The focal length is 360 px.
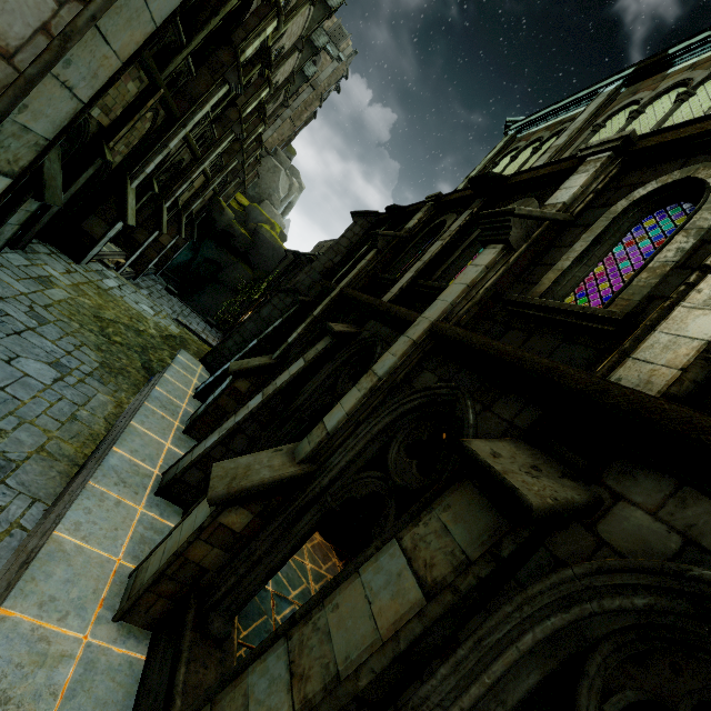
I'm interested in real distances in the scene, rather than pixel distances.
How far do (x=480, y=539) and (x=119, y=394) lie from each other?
9386mm

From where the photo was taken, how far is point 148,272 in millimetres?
27719

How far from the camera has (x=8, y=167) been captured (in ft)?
12.2

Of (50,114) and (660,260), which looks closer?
(660,260)

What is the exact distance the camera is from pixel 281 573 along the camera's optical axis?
21.8 ft

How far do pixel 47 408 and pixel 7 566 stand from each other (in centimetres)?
335

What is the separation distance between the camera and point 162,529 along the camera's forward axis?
20.2ft

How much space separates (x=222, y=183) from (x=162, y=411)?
86.8ft

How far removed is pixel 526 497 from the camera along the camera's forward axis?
210 cm

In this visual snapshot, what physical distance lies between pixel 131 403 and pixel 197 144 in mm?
14611

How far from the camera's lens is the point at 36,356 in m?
7.70

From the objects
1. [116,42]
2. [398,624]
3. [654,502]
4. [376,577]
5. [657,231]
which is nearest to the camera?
[654,502]

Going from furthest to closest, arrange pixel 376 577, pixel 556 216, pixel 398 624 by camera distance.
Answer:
pixel 556 216
pixel 376 577
pixel 398 624

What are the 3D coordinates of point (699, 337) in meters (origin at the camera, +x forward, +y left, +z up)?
(2.47, -2.39, 0.13)

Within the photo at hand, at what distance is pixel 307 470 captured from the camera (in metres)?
4.58

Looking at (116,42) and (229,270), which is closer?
(116,42)

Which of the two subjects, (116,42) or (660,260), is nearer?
(660,260)

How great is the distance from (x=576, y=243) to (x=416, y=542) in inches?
158

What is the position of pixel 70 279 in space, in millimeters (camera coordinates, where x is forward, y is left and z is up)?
(12016, 9631, 2572)

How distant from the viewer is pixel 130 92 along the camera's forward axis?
10.1 m

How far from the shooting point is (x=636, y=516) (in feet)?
6.68

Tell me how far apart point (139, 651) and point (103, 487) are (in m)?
2.62

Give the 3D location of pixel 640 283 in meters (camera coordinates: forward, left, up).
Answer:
(3.33, -2.67, 0.67)
